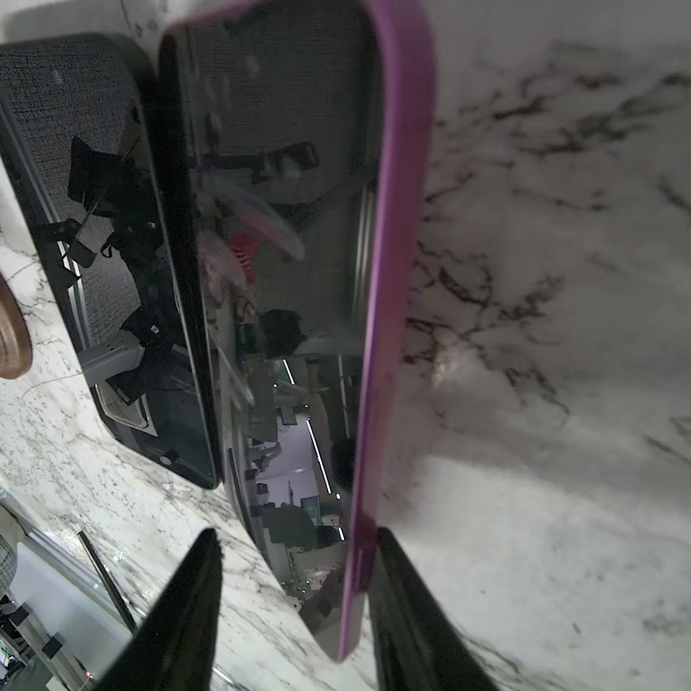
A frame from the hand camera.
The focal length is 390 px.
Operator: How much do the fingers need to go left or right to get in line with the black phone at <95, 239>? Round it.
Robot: Left 6 cm
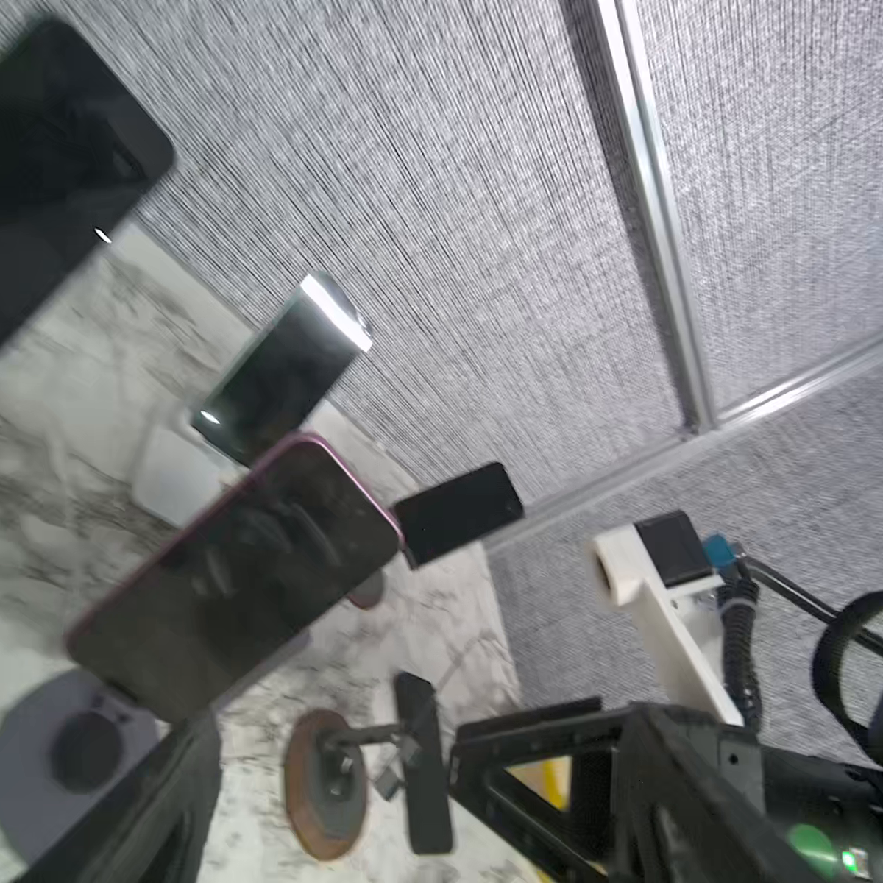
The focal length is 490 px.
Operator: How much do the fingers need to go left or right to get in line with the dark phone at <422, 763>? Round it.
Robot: Right 1 cm
